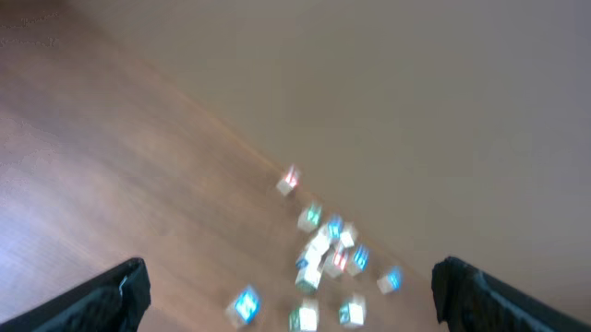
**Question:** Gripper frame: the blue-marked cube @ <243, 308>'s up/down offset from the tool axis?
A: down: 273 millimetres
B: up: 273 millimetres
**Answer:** A

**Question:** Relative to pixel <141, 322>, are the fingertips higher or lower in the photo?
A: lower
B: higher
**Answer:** B

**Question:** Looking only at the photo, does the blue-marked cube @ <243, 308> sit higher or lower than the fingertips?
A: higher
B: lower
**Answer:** B

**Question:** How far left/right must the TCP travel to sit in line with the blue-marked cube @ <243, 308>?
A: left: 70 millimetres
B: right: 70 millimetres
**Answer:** A

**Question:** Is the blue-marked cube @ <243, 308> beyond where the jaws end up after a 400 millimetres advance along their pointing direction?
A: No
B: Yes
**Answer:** A

